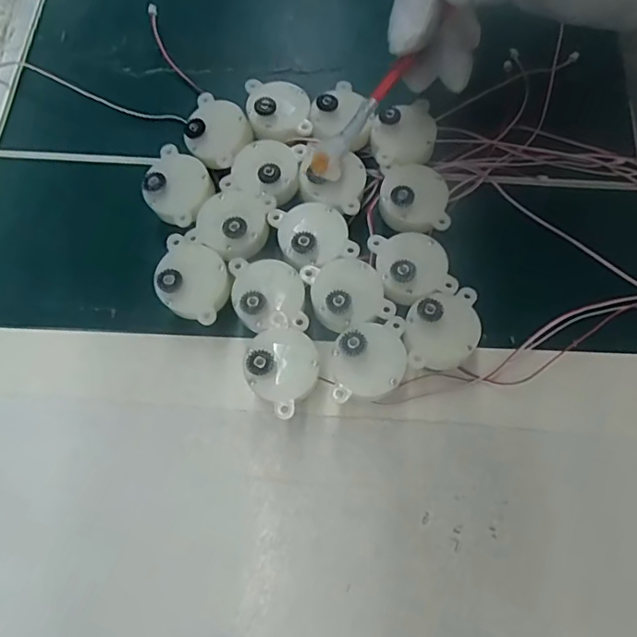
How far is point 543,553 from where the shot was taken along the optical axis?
0.729 ft

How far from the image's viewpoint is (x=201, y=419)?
0.817 ft

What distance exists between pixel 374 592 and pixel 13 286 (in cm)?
22.3

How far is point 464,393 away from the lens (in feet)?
0.809

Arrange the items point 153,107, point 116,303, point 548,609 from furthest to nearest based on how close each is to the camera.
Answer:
point 153,107 > point 116,303 > point 548,609

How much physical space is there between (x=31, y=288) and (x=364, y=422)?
0.177 m

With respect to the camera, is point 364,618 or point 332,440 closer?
point 364,618

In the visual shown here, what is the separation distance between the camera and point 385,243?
9.91 inches

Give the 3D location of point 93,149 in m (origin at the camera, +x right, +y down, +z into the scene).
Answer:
(-0.122, -0.092, 0.300)

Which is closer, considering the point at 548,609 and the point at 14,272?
the point at 548,609

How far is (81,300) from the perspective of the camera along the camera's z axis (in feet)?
0.890

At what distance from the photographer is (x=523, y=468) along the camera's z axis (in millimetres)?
234

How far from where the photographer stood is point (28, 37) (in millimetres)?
328

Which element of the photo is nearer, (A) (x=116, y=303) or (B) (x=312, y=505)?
(B) (x=312, y=505)

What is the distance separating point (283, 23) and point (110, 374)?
9.20 inches

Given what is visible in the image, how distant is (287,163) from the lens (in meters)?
0.266

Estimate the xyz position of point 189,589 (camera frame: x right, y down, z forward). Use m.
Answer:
(-0.052, 0.111, 0.223)

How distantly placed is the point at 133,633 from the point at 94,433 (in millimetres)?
84

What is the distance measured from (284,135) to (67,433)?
6.83 inches

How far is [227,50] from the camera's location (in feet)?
1.058

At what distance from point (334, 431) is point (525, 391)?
90 mm

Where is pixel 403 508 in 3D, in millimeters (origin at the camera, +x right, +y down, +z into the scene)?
(37, 82, 233)

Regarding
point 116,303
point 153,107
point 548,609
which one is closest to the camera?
point 548,609
